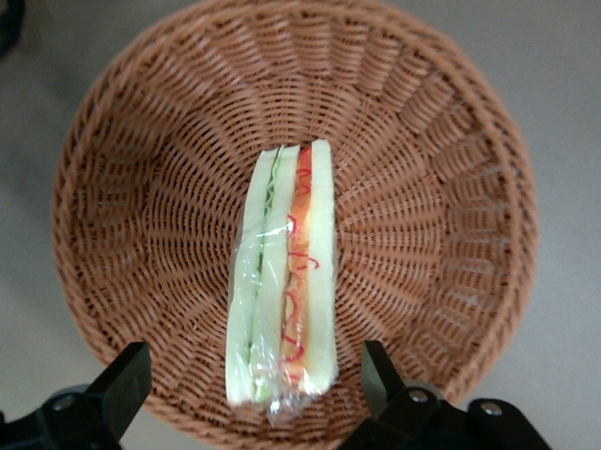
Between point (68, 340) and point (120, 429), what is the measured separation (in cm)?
22.8

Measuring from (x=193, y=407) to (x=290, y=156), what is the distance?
184 millimetres

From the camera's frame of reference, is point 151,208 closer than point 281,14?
No

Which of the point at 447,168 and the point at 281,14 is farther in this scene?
the point at 447,168

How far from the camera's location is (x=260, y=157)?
0.234m

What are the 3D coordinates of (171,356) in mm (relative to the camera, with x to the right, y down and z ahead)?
(-96, 92, 263)

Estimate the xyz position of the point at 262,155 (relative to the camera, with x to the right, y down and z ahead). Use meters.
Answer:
(-0.026, -0.048, 0.236)

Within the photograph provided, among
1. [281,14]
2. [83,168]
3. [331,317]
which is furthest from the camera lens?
[83,168]

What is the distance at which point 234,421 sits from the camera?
25.4 cm

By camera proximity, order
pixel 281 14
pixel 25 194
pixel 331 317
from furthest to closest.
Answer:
pixel 25 194, pixel 281 14, pixel 331 317

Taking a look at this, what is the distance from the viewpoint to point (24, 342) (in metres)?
0.305

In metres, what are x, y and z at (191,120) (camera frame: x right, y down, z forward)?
(-0.077, -0.076, 0.251)

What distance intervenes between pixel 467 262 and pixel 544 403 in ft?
0.492

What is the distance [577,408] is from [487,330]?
146 millimetres

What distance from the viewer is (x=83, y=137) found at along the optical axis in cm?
21.5

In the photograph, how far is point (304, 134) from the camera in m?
0.246

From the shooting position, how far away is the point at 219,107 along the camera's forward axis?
248 mm

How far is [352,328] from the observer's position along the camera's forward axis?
0.884 ft

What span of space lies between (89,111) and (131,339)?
0.498 feet

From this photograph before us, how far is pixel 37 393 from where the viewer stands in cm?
31.3

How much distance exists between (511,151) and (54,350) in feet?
1.215

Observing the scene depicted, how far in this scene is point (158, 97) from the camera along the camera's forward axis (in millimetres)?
228
